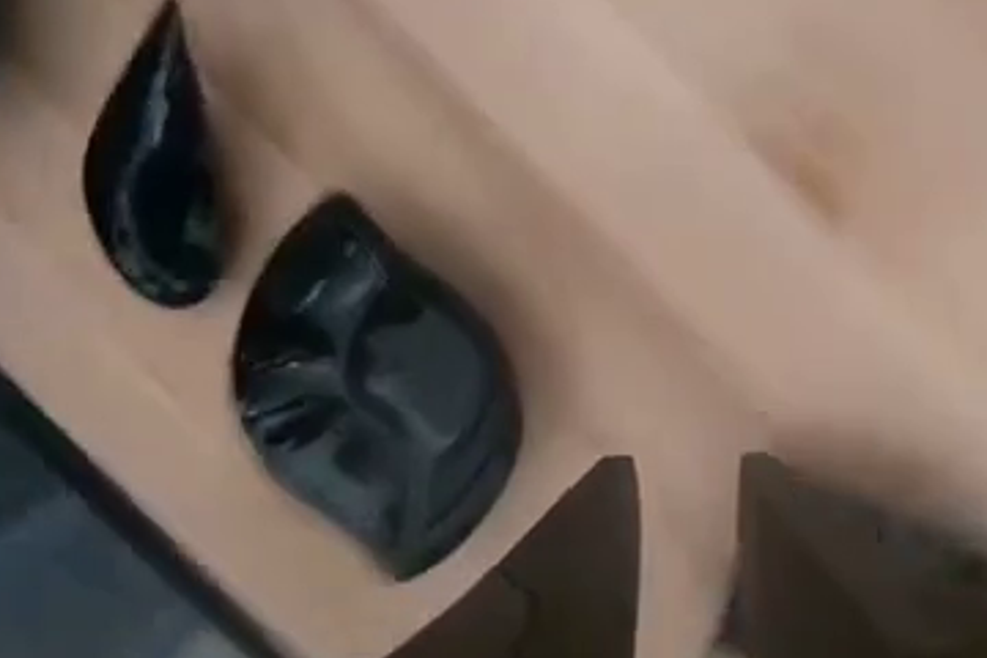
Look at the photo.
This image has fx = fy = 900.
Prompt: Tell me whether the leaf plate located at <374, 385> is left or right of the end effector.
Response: left

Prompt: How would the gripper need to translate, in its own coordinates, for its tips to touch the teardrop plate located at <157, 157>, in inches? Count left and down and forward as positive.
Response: (5.2, -0.7, 5.7)

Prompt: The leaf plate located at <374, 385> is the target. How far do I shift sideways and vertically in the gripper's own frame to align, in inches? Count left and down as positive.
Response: (2.8, 1.4)

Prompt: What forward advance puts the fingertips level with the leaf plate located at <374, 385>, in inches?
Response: 4.5

